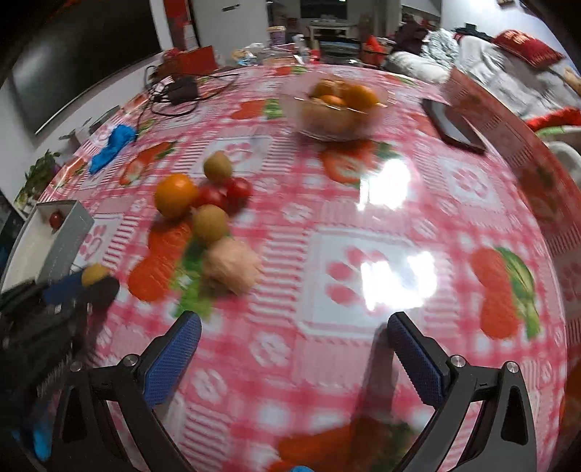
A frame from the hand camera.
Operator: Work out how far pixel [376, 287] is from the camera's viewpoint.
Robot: Around 12.5 centimetres.
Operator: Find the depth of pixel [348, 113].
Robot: Somewhere near 16.7 centimetres.
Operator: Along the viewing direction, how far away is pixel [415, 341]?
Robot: Roughly 7.9 centimetres.
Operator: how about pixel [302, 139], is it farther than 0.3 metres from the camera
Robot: no
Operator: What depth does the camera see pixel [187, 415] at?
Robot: Looks like 8.8 centimetres.
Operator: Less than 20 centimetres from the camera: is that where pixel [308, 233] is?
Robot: yes
